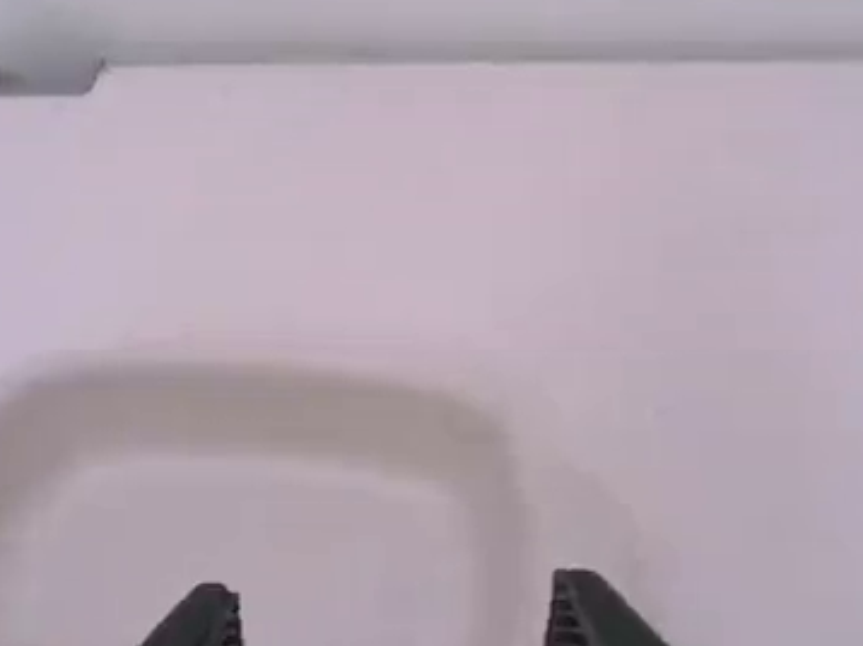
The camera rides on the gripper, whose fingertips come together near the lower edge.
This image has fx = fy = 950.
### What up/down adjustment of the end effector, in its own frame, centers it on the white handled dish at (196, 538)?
140 millimetres down.

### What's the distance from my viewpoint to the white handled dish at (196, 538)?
~314 millimetres.

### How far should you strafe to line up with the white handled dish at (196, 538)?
66 millimetres to the left.

